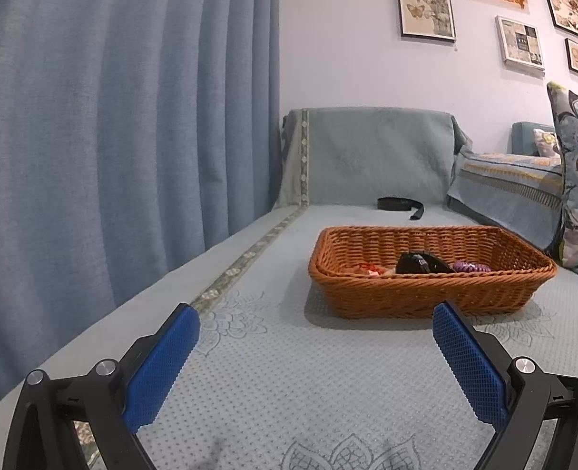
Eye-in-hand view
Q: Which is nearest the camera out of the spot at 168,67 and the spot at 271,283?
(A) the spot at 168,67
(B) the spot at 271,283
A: B
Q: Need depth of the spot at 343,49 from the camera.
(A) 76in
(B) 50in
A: B
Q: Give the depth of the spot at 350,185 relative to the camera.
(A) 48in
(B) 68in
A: A
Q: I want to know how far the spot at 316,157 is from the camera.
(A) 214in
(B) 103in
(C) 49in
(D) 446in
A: C
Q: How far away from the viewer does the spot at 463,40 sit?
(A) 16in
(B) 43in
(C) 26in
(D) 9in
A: B
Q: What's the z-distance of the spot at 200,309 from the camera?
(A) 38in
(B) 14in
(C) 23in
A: B
